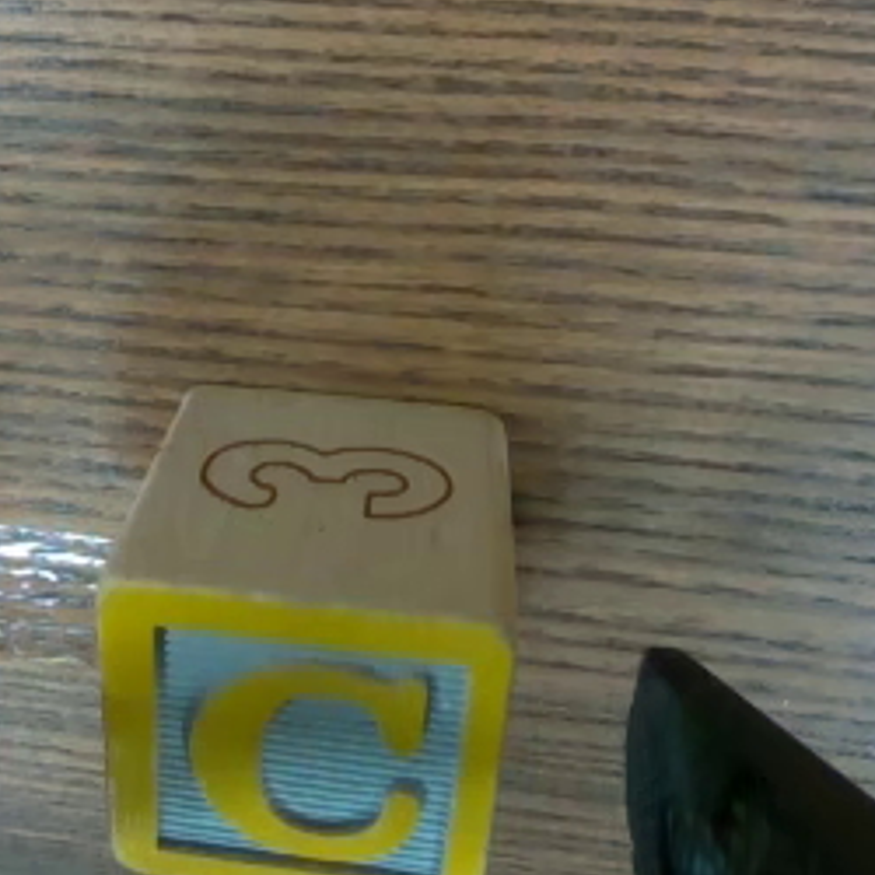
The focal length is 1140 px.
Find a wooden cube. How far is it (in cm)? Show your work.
Pixel: (306, 586)
Edge pixels: (100, 629), (508, 666)
Size in the image = sqrt((508 - 100)^2 + (666 - 629)^2) = 410 px
Real size ≈ 2.9 cm
Depth = focal length * real size / size in the image = 1140 * 2.9 / 410 = 8.1 cm
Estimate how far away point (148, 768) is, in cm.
8.6
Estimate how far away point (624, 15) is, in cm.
9.0
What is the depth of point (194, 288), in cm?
10.4
